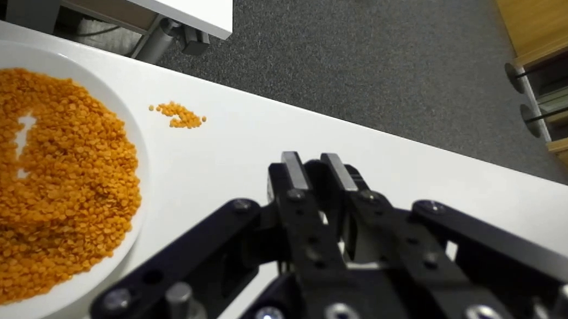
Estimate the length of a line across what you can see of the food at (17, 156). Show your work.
True size ≈ 15.0 cm
Endpoints: (17, 68), (17, 300)
Apparent size = 300 - 68 = 232 px
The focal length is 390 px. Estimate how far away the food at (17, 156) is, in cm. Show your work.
Depth = focal length * true size / apparent size = 390 * 15.0 / 232 = 25.2 cm
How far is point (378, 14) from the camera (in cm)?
213.8
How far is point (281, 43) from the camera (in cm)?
161.8
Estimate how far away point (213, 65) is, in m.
1.35
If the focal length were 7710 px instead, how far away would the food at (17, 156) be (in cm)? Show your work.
Depth = focal length * true size / apparent size = 7710 * 15.0 / 232 = 498.5 cm
